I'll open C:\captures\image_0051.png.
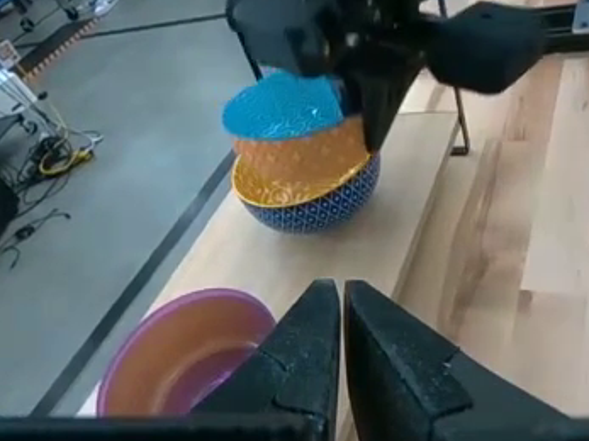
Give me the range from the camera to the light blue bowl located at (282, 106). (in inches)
16.8in.
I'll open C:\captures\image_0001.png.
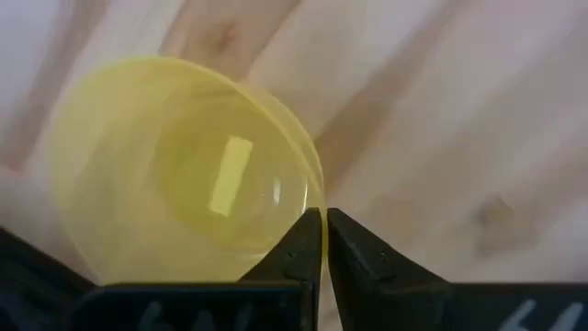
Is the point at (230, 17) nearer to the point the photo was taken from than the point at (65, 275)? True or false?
True.
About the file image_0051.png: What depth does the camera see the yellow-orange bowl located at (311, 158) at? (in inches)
14.7in.
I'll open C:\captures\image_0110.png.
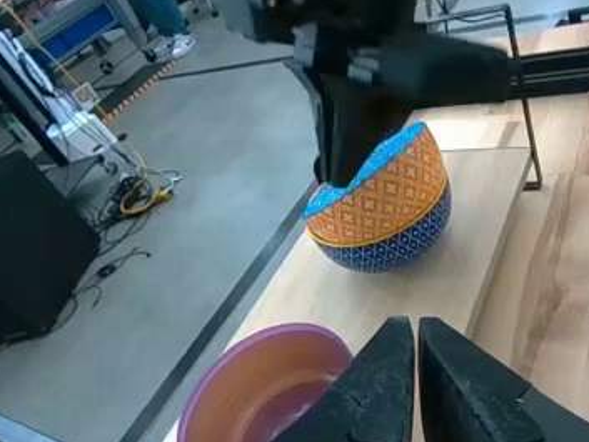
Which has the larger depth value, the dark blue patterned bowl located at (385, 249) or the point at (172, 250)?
The point at (172, 250).
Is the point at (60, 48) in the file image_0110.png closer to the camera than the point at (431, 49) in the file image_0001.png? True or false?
False.
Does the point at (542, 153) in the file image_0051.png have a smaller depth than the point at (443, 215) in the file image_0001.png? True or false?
False.
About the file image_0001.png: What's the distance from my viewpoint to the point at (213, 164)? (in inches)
6.0in.
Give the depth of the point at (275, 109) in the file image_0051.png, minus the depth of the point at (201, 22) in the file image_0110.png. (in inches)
-205.6in.
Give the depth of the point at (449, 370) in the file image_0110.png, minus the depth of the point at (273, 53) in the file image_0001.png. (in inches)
-2.7in.
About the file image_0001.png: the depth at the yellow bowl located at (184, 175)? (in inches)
6.0in.
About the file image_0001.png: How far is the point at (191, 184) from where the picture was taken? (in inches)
6.1in.
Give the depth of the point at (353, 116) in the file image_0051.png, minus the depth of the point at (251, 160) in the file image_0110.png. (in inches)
-99.6in.
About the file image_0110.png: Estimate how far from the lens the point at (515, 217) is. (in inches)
19.1in.
